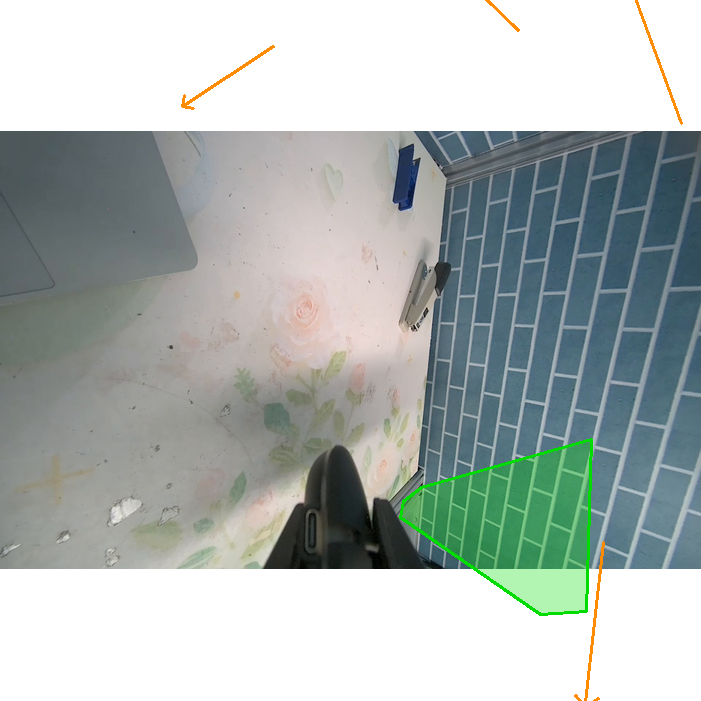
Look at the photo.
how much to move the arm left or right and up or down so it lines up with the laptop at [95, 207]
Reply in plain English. Needs 0.155 metres left and 0.102 metres up to point at the laptop at [95, 207].
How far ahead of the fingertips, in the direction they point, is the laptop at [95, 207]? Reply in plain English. About 0.117 metres, forward only.
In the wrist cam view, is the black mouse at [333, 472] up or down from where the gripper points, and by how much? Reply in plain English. Offset is 0.017 metres up.
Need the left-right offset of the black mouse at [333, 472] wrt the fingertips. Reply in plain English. Best guess: 0.004 metres left.
